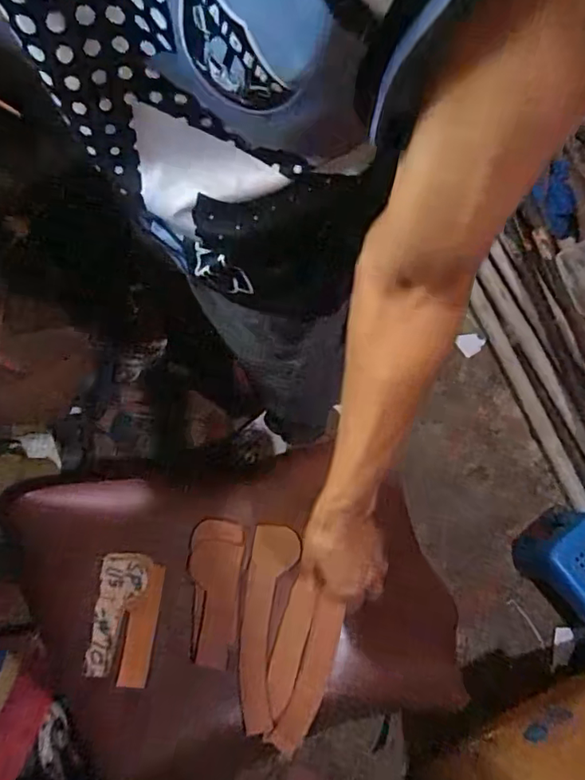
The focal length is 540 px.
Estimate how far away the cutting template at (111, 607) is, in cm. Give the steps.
Endpoints: (127, 552), (105, 677)
Actual span ~ 14.2 cm
Apparent span = sqrt((127 - 105)**2 + (677 - 552)**2) = 127 px
Depth = focal length * actual span / apparent span = 540 * 14.2 / 127 = 60.4 cm
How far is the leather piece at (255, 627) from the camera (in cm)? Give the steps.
Endpoints: (280, 526), (247, 734)
Actual span ~ 23.5 cm
Apparent span = sqrt((280 - 247)**2 + (734 - 526)**2) = 211 px
Depth = focal length * actual span / apparent span = 540 * 23.5 / 211 = 60.1 cm
